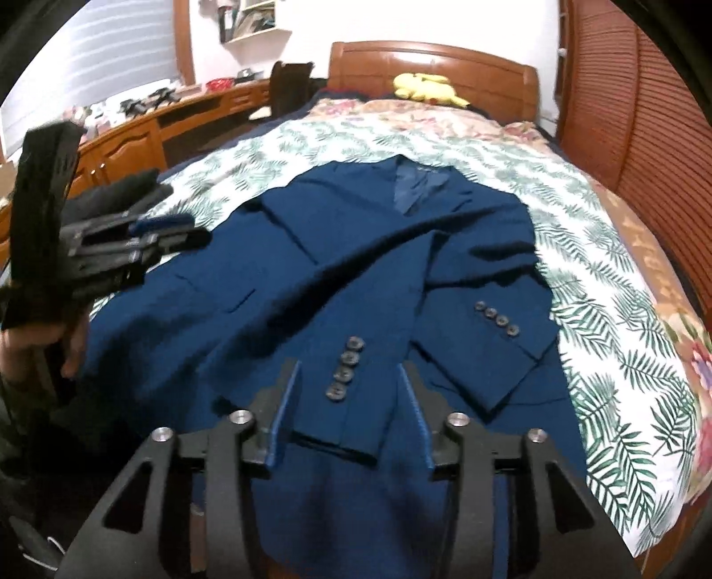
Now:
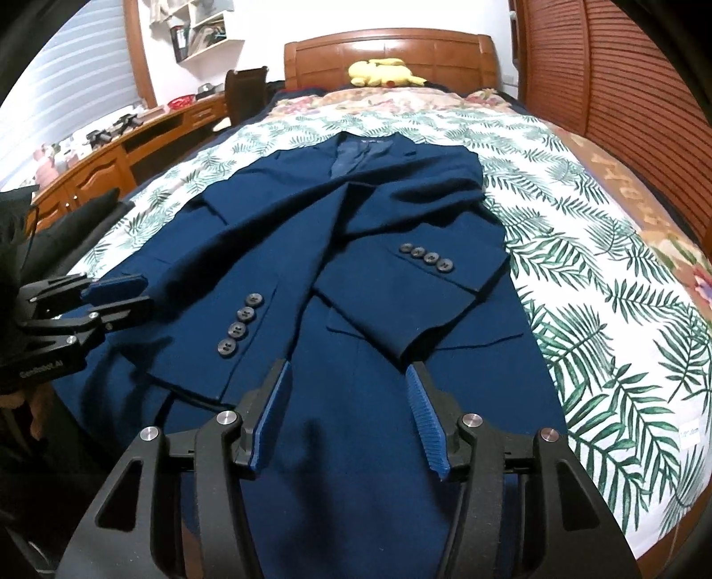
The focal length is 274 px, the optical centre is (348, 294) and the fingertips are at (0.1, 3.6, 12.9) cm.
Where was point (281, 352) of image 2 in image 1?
[391, 402]
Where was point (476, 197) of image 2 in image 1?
[534, 260]
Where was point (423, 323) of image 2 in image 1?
[504, 384]
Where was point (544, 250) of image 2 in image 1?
[579, 316]
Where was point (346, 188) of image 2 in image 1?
[432, 237]
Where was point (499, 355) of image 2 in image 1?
[548, 413]
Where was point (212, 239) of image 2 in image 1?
[314, 276]
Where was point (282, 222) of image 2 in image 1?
[372, 261]
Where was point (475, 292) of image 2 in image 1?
[535, 359]
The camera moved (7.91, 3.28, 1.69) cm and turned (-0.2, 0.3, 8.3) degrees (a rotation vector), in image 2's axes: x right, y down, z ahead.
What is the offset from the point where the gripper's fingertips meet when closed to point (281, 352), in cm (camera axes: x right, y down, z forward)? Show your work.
In image 1: (391, 402)
Lens distortion: small
Corrected for the turn = (391, 402) rotated by (0.2, -0.3, -8.3) degrees = (405, 394)
Shift in x = 405 − 281 = 124 px
Pixels from centre = 405 − 348 = 57 px
Depth = (focal length × move right − pixels from centre × move ahead) / shift = (274 × 7.91 − 57 × 1.69) / 124 = (2167.34 − 96.33) / 124 = 2071.01 / 124 = 16.7 cm
Right of the camera ≈ -4.2 cm
Down from the camera ≈ 3.7 cm
Offset = (right, down, depth) − fingertips = (-4.2, 3.7, 16.7) − (0.1, 3.6, 12.9) = (-4.3, 0.1, 3.8) cm
Would the fingertips close on that exact spot? no
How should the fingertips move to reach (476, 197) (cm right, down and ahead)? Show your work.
In image 1: (534, 260)
Lens distortion: too large to triangulate
Depth by eye ≈ 26.8 cm
Right of the camera ≈ 14.3 cm
Down from the camera ≈ -10.8 cm
Offset = (right, down, depth) − fingertips = (14.3, -10.8, 26.8) − (0.1, 3.6, 12.9) = (14.2, -14.4, 13.9) cm
Would the fingertips close on that exact spot? no
